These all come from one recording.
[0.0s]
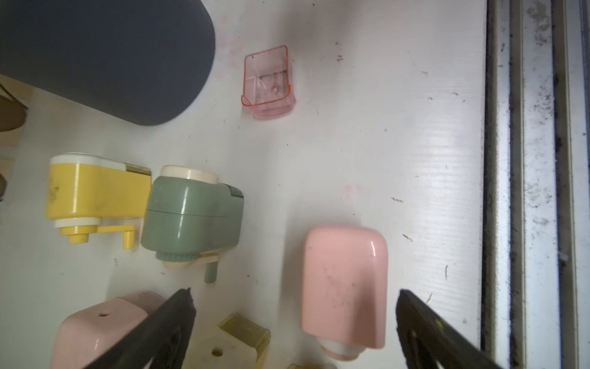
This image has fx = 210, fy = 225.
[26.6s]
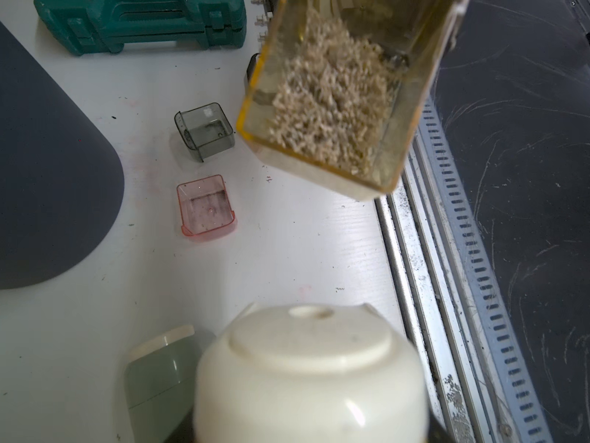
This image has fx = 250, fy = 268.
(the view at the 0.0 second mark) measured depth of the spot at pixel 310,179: 0.218 metres
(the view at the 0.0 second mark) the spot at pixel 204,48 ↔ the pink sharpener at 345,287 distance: 0.295 metres
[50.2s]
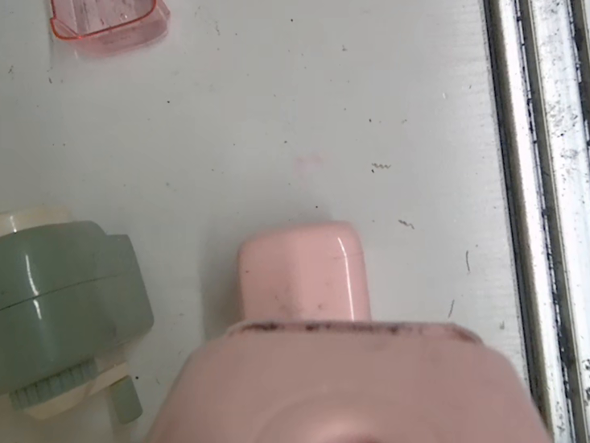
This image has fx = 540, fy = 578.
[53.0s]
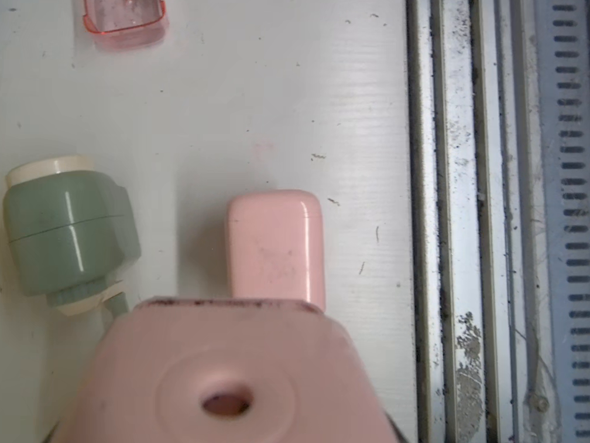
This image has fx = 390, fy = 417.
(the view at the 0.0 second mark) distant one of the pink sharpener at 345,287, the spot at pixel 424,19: the spot at pixel 424,19
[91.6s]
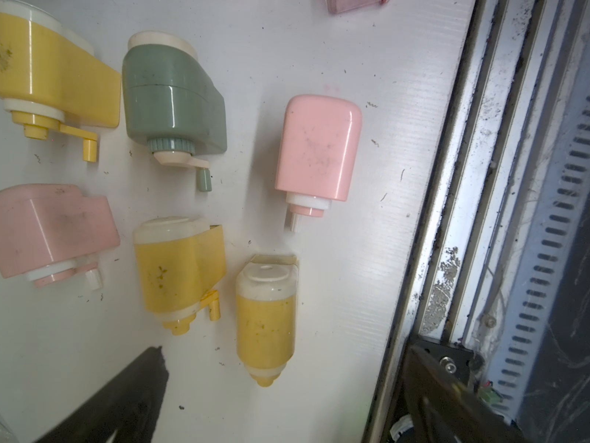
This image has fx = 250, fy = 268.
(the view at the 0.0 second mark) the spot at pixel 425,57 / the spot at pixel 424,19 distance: 0.041 metres
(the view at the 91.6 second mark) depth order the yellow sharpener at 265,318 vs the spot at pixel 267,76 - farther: the spot at pixel 267,76
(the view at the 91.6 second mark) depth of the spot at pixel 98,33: 0.239 metres
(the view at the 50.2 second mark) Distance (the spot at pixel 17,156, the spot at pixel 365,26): 0.206 metres
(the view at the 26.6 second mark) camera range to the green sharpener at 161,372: 0.183 metres
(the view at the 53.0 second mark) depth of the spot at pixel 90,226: 0.197 metres
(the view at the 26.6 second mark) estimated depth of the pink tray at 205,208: 0.303 metres
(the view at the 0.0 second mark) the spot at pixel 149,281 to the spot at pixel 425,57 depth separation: 0.047 metres
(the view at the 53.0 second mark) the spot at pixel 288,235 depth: 0.211 metres
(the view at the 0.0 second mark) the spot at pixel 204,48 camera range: 0.259 metres
